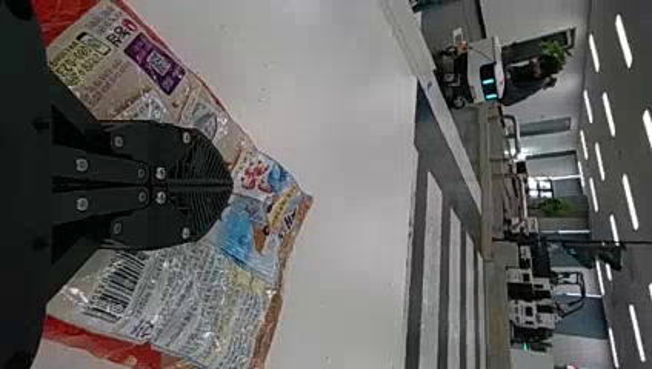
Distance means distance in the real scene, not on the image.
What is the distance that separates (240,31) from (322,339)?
304mm

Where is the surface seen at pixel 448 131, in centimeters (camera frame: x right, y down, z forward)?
(156.8, -69.3, 447.2)

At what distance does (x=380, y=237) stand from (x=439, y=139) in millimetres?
3751

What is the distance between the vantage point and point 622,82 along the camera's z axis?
22.599 feet

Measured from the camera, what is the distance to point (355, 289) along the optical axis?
408 millimetres

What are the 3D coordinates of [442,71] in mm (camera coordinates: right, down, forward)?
(1464, -1477, 4399)

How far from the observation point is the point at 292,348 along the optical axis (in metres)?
0.302

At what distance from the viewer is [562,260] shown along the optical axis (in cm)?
1107.2

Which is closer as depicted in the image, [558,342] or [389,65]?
[389,65]

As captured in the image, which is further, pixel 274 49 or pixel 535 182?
pixel 535 182

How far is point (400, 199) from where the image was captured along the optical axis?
571 mm

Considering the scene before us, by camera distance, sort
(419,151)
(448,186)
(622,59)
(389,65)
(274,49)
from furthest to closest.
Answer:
(622,59) > (448,186) > (419,151) > (389,65) > (274,49)

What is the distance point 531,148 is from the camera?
12.711 meters

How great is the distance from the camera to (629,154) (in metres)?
6.915

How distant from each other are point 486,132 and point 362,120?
7.437m

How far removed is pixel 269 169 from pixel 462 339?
14.793 feet

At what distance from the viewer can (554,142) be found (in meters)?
12.266

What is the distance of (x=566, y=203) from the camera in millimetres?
12971

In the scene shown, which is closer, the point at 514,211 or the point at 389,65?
the point at 389,65

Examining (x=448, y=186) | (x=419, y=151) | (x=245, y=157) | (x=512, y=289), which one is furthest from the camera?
(x=512, y=289)

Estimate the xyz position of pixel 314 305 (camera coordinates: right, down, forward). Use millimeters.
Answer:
(-17, 123, 335)

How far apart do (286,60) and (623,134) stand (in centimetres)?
936.8

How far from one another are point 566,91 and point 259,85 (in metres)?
12.988
